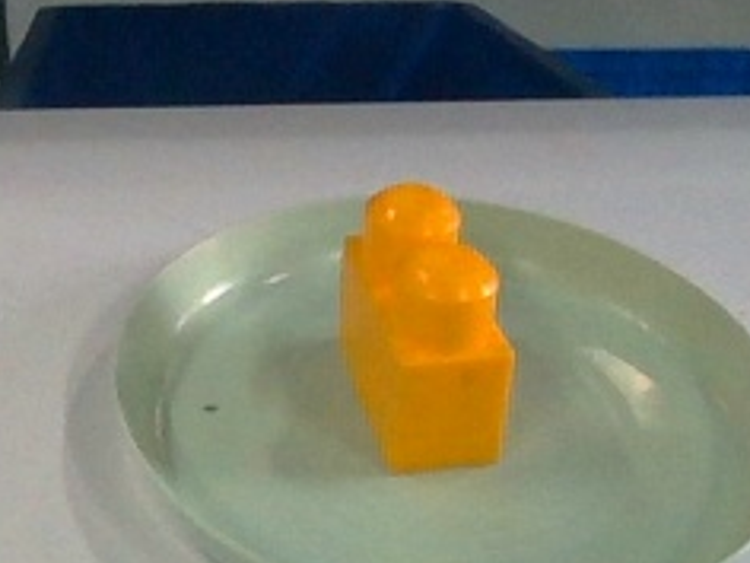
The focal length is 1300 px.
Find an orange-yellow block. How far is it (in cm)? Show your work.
Location: (427, 335)
Opposite edges: (409, 182), (439, 470)
Span in pixels = √((439 - 409)² + (470 - 182)²) = 290 px
Physical span ≈ 7.7 cm
Depth = focal length · physical span / span in pixels = 1300 · 7.7 / 290 = 34.5 cm
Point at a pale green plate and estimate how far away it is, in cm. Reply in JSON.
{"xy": [634, 450], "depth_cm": 34.9}
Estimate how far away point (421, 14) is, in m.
1.040
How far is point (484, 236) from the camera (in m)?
0.427
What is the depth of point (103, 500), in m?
0.335
